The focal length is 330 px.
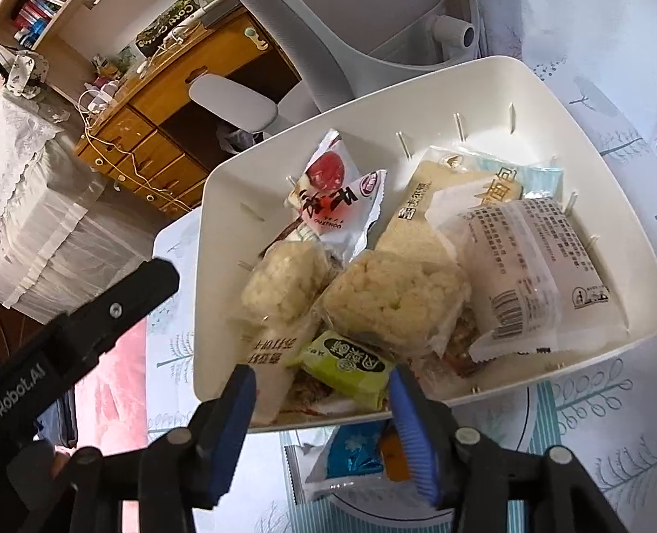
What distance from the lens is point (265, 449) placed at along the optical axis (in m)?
0.269

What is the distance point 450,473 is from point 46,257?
1871 millimetres

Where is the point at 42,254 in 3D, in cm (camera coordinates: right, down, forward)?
(-144.1, -8.9, 120.3)

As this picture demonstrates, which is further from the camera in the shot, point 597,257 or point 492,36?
point 492,36

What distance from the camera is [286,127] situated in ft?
1.577

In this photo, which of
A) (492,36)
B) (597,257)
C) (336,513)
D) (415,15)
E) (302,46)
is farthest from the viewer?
(492,36)

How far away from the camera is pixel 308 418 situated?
0.203 m

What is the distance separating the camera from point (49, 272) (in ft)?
4.322

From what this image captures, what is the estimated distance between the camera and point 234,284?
29.7 centimetres

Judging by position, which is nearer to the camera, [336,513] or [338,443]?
[338,443]

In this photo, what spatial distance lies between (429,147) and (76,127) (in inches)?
57.39

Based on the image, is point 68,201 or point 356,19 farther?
point 68,201

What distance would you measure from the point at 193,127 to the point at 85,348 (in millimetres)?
1348

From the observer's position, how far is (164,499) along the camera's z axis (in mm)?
49

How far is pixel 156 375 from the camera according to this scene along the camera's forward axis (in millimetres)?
366

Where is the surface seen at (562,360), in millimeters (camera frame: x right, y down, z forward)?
(137, 52, 152)

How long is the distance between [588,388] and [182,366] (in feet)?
1.342

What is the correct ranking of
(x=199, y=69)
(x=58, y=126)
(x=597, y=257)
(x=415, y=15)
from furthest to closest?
(x=58, y=126) > (x=199, y=69) > (x=415, y=15) > (x=597, y=257)

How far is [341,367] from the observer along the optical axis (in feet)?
0.700

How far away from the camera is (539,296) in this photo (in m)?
0.155

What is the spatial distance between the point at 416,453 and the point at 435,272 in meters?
0.138

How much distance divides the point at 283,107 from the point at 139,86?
0.514 m

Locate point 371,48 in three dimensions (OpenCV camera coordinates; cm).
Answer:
(6.1, -30.6, 38.6)
